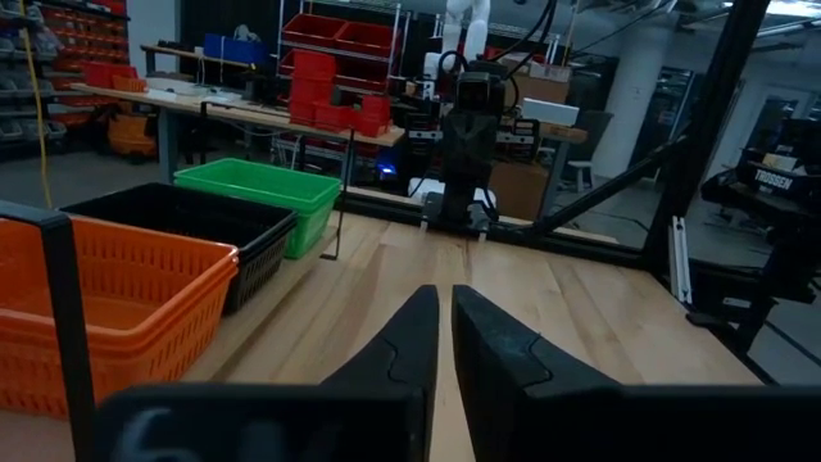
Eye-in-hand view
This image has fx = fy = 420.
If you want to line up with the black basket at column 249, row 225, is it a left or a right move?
left
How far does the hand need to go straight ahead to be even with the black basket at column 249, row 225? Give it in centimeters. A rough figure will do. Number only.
30
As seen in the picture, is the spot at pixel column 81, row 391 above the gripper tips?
no
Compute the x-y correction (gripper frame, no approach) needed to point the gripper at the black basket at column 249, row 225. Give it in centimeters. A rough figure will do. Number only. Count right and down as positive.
(-18, 8)
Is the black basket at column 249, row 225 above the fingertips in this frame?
yes
